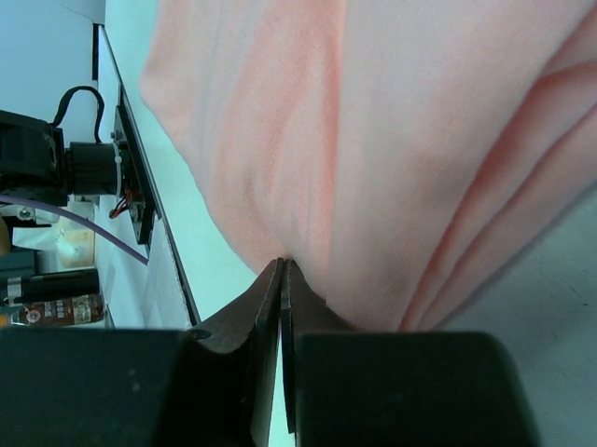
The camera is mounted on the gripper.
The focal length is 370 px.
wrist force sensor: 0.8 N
Operator: Let me know the depth of the cloth at (392, 140).
Robot: 87 mm
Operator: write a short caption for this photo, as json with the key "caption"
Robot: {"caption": "black gripper fingers at the edge of a crumpled pink cloth on a pale surface"}
Operator: distance from camera to the point at (305, 15)?
Robot: 115 mm
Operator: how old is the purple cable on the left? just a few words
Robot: can't tell from the photo
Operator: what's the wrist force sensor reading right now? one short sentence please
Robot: the wrist force sensor reads 0.8 N.
Operator: If I'm looking through this camera, how far away is the point at (20, 245)?
Robot: 836 mm
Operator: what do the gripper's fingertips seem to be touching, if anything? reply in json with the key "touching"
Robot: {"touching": "pink cloth"}
Operator: For the log: distance between the point at (571, 183) and the cloth at (392, 140)?
Robot: 37 mm
